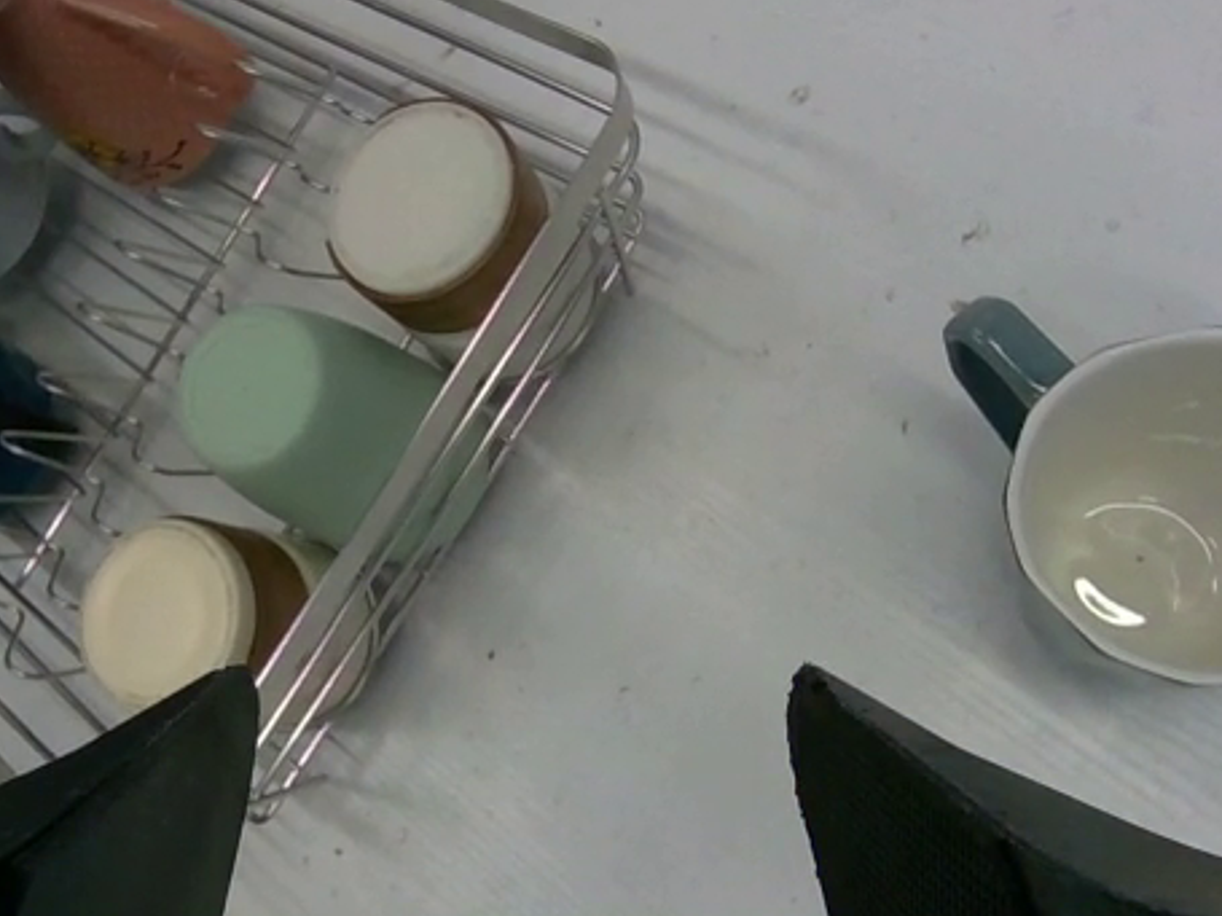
<question>If the image centre were the origin and the x-axis pointed right, would the pale green handleless tumbler's x value be negative or positive?
(a) positive (b) negative</question>
<answer>b</answer>
<question>If someone blew on the pale green handleless tumbler from the side facing away from the middle of the photo, which way would it drift in the image, left or right?
(a) right (b) left</question>
<answer>a</answer>
<question>Dragging the rack at <353, 33> to the left in the image: away from the centre or toward the centre?
(a) away from the centre (b) toward the centre</question>
<answer>a</answer>
